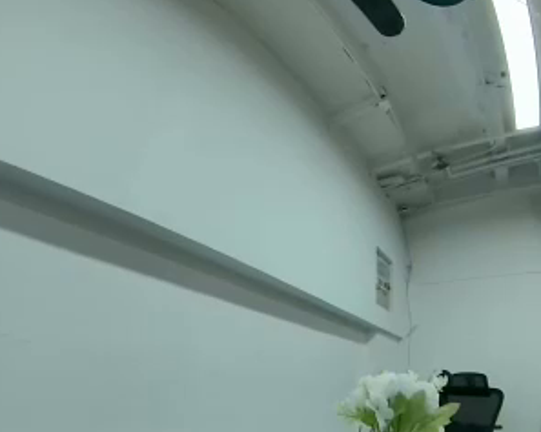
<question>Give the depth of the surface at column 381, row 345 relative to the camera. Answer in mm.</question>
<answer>about 2289 millimeters</answer>
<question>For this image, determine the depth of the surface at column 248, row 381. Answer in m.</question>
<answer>about 1.183 meters</answer>
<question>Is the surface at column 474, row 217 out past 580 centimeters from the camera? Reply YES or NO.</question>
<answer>NO</answer>
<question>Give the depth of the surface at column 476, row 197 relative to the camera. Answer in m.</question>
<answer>about 2.812 meters</answer>
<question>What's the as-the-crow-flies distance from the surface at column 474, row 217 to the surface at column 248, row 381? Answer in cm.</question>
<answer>about 295.4 centimeters</answer>
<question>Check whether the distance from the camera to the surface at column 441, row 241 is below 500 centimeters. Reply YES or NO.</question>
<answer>YES</answer>
